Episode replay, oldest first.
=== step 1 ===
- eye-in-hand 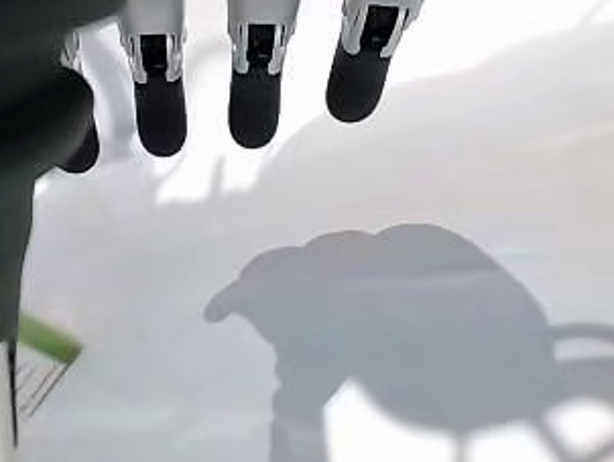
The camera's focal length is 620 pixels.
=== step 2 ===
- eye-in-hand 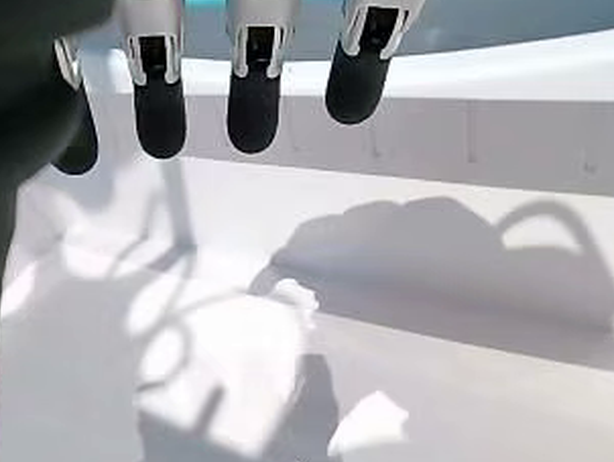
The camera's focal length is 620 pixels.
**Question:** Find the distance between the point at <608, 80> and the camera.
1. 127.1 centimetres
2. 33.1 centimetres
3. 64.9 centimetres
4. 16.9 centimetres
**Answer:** 4

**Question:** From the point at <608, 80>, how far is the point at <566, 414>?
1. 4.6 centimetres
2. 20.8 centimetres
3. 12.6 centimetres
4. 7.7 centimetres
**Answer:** 3

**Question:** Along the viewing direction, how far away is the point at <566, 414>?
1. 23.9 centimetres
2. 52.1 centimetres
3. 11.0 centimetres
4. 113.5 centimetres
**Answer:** 1

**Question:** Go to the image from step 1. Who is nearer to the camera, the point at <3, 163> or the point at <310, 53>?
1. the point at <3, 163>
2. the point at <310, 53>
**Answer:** 1

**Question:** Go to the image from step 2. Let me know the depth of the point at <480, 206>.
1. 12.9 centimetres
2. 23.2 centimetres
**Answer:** 2

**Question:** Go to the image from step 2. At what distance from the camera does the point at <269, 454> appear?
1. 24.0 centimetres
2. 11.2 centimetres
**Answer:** 1

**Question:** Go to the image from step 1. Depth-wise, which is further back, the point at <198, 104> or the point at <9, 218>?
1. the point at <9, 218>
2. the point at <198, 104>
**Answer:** 2

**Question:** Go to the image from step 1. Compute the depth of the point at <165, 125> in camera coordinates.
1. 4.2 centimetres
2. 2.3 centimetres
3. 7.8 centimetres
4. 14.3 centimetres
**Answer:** 4

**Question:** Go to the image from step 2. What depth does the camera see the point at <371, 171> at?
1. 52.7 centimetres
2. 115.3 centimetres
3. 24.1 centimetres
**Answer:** 3

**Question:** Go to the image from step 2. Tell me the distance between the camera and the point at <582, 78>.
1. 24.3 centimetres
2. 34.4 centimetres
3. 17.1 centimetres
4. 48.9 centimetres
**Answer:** 3

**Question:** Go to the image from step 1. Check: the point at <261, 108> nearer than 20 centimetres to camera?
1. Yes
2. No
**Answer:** 1

